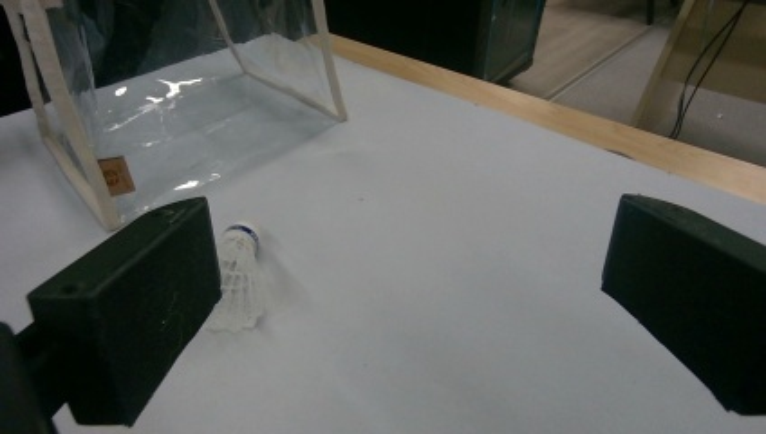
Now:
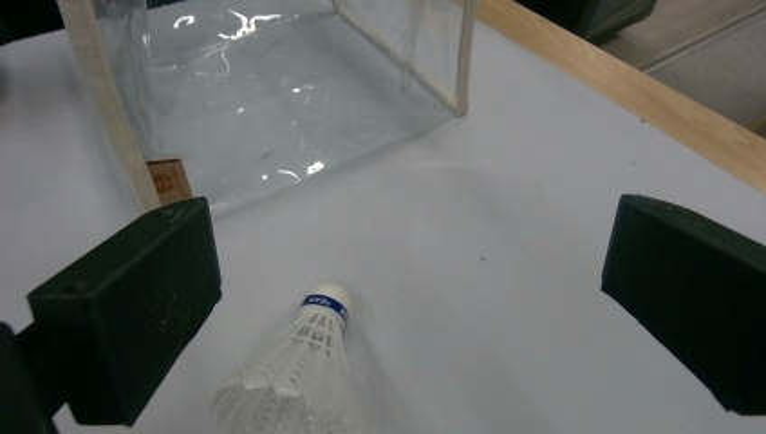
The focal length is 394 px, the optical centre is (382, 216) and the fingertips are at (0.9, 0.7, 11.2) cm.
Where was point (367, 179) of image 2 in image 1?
[273, 168]
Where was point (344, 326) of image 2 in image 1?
[255, 245]
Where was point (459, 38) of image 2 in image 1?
[325, 69]
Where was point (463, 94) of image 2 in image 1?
[340, 105]
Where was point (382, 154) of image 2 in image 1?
[283, 152]
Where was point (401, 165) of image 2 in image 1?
[299, 157]
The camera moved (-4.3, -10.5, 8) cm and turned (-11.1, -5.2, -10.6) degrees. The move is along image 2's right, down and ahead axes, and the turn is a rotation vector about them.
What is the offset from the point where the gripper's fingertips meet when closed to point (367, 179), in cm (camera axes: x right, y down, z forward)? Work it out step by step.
In image 1: (273, 168)
Lens distortion: small
Without the rotation = (273, 168) rotated by (11.1, 5.2, 10.6) degrees = (324, 73)
Parallax in y = 73 - 179 = -106 px
Pixels from centre = 73 - 216 = -143 px
Depth = (focal length * move down - pixels from centre * move ahead) / parallax = (394 * (-10.5) - (-143) * 8) / (-106) = (-4137 - (-1144)) / (-106) = -2993 / (-106) = 28.2 cm
Right of the camera = (x - centre x) * depth / focal length = (367 - 382) * 28.2 / 394 = -1.1 cm
Down from the camera = (y - centre y) * depth / focal length = (179 - 216) * 28.2 / 394 = -2.6 cm
Offset = (right, down, depth) - fingertips = (-1.1, -2.6, 28.2) - (0.9, 0.7, 11.2) = (-2.0, -3.3, 17.0) cm
Between the fingers? no
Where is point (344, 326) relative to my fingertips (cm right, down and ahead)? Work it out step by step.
In image 1: (255, 245)
Lens distortion: small
Without the rotation = (255, 245) rotated by (11.1, 5.2, 10.6) degrees = (296, 149)
Parallax in y = 149 - 326 = -177 px
Pixels from centre = 149 - 216 = -67 px
Depth = (focal length * move down - pixels from centre * move ahead) / parallax = (394 * (-10.5) - (-67) * 8) / (-177) = (-4137 - (-536)) / (-177) = -3601 / (-177) = 20.3 cm
Right of the camera = (x - centre x) * depth / focal length = (344 - 382) * 20.3 / 394 = -2.0 cm
Down from the camera = (y - centre y) * depth / focal length = (326 - 216) * 20.3 / 394 = 5.7 cm
Offset = (right, down, depth) - fingertips = (-2.0, 5.7, 20.3) - (0.9, 0.7, 11.2) = (-2.9, 5.0, 9.1) cm
Between the fingers? no
